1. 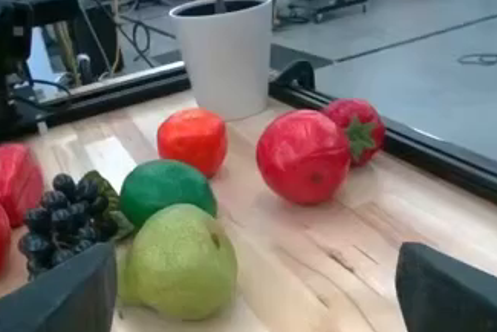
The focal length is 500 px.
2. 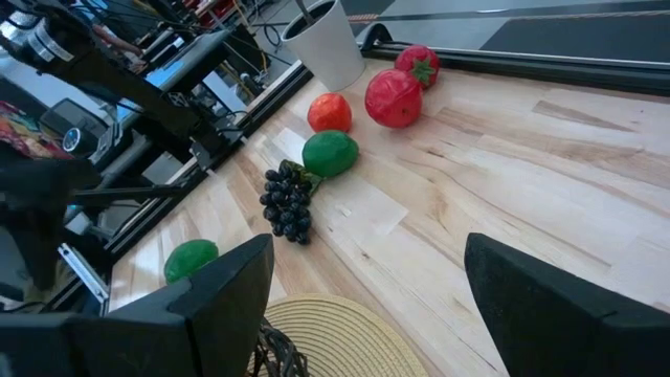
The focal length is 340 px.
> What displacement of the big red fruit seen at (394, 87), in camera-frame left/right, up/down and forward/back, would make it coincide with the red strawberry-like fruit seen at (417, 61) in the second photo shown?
Right by 4.0 centimetres, then up by 5.0 centimetres, then forward by 3.7 centimetres
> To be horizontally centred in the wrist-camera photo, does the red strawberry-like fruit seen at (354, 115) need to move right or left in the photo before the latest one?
Left
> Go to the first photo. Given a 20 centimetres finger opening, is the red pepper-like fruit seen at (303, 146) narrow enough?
Yes
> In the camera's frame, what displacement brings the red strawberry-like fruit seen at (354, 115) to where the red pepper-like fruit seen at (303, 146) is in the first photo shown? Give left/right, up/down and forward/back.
Left by 5.7 centimetres, then down by 3.3 centimetres, then back by 5.3 centimetres
